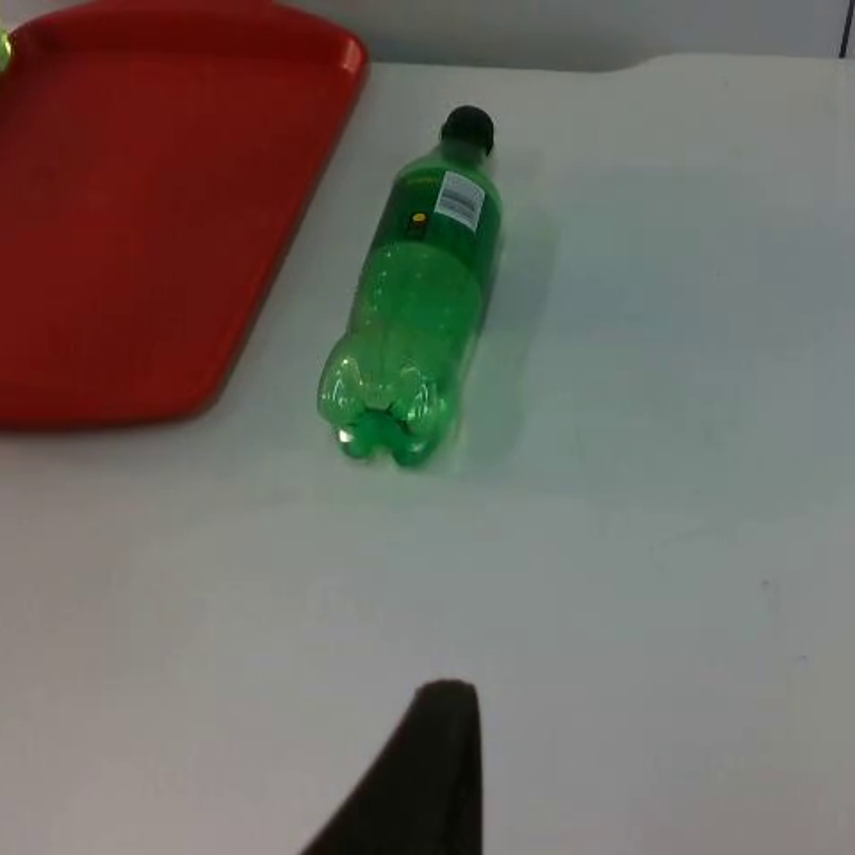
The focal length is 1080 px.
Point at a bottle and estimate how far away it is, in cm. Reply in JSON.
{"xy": [392, 373], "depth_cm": 48.2}
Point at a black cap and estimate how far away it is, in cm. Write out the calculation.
Position in the image: (471, 125)
Opposite edges: (446, 119), (494, 134)
Size in pixels = √((494 - 446)² + (134 - 119)²) = 50 px
Actual size ≈ 2.8 cm
Depth = focal length × actual size / size in pixels = 1080 × 2.8 / 50 = 60.5 cm
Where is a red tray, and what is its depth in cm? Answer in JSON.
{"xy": [146, 150], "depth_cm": 67.6}
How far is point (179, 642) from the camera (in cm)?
45.2
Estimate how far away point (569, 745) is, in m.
0.416
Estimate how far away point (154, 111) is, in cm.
70.3
